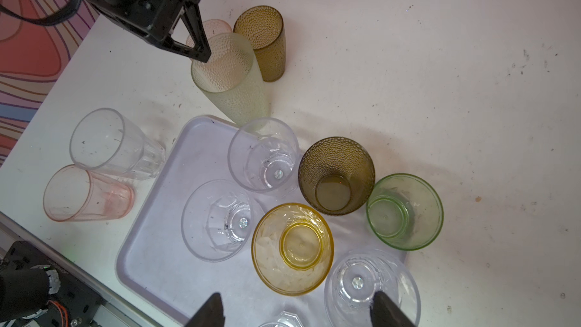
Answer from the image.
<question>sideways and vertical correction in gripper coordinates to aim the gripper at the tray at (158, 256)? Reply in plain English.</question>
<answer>Move 203 millimetres to the left and 157 millimetres down.</answer>
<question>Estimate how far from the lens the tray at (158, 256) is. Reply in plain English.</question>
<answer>330 millimetres from the camera.</answer>
